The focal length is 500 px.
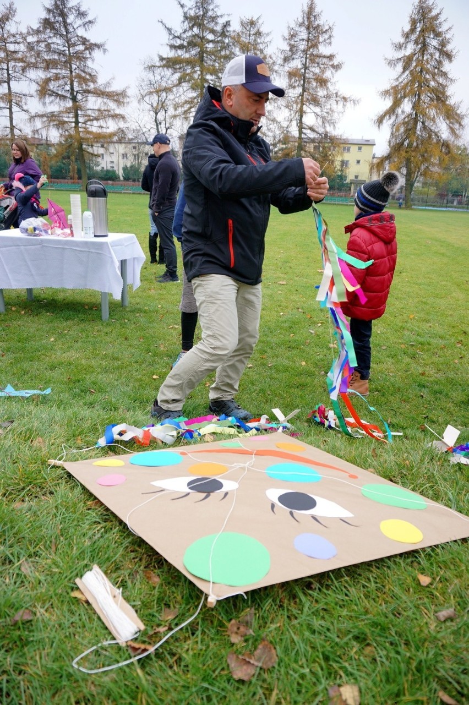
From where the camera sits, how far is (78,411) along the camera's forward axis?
2.94 m

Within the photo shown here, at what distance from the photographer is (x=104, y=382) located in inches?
162

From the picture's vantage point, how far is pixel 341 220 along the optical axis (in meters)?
20.7

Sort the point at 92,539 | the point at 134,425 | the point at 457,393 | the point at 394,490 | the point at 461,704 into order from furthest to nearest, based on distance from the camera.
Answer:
1. the point at 457,393
2. the point at 134,425
3. the point at 394,490
4. the point at 92,539
5. the point at 461,704

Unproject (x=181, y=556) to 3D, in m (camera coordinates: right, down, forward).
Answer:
(-0.16, 0.60, 1.49)

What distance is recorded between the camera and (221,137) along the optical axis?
2.67 meters

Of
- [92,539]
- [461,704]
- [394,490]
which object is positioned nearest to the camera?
[461,704]

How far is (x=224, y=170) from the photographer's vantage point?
8.04ft

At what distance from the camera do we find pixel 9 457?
7.25ft

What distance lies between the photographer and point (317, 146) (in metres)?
38.5

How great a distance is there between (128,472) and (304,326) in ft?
13.9

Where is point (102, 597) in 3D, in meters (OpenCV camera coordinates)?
(-0.38, 0.71, 1.45)

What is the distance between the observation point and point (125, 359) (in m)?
4.69

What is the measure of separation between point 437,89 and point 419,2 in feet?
21.1

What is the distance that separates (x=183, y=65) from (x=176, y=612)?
137 feet

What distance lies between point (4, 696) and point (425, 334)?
5649 millimetres

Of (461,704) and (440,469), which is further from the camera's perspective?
(440,469)

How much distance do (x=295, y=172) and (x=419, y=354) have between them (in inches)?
136

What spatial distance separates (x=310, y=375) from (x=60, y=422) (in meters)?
2.45

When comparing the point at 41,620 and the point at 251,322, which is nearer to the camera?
the point at 41,620

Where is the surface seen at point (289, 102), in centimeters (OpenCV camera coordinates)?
(414, -1869, 3759)

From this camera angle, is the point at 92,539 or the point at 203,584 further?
the point at 92,539

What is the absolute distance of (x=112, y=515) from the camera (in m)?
1.86
